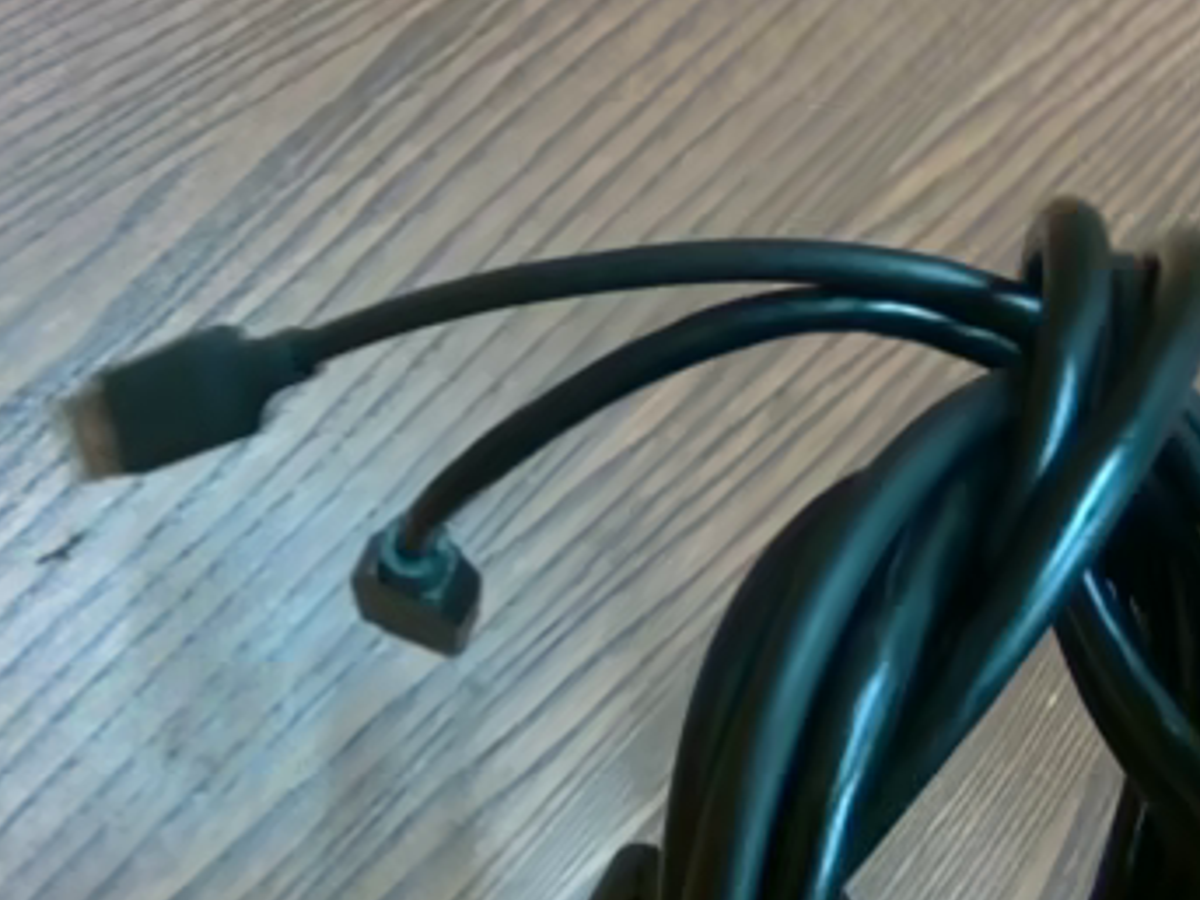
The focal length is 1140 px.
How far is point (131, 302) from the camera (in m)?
0.26
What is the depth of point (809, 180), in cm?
34.6
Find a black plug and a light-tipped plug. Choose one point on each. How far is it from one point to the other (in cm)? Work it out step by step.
Black plug: at (418, 614), depth: about 26.3 cm
Light-tipped plug: at (169, 404), depth: about 25.8 cm
Difference in the image plane: about 7.4 cm
Depth difference = 26.3 - 25.8 = 0.5 cm
Distance = sqrt(difference in the image plane^2 + depth difference^2) = sqrt(7.4^2 + 0.5^2) = 7.4 cm
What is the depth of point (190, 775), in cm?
24.1
